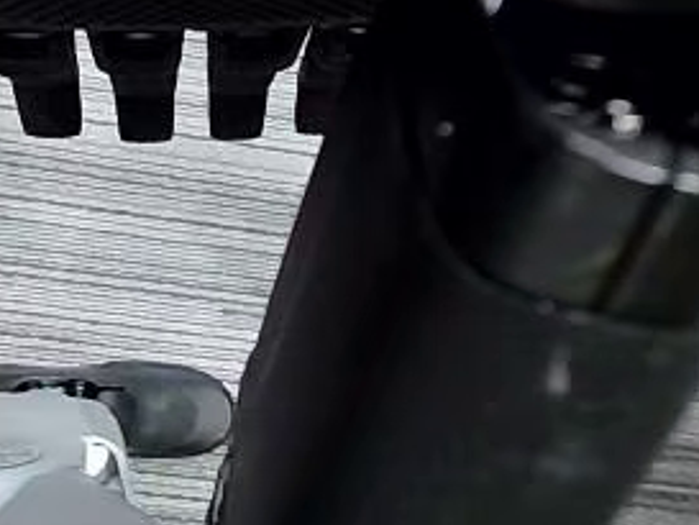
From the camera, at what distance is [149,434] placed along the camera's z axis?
52.3 cm

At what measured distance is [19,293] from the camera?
1.717ft

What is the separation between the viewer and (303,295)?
0.206 feet

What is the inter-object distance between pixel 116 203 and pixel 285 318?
1.659 ft

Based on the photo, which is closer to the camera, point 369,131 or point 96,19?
point 369,131

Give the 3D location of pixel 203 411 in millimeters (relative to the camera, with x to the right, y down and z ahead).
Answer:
(-103, 105, 541)

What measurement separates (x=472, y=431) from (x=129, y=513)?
16.8 cm

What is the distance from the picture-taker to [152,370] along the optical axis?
1.760 ft

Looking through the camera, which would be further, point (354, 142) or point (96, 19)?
point (96, 19)

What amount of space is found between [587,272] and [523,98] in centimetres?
1.1

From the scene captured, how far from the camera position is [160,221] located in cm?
55.1

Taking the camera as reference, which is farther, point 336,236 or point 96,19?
point 96,19

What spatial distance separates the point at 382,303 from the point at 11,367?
52.9 cm

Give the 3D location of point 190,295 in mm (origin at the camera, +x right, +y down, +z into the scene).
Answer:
(-116, 24, 557)

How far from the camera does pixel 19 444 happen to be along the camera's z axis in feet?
0.87

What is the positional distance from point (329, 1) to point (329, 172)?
0.071ft

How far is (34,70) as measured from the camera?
122 millimetres

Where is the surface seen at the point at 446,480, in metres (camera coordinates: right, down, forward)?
(0.007, 0.016, 0.061)

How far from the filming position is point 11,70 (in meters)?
0.12

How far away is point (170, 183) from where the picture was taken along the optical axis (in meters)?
0.55
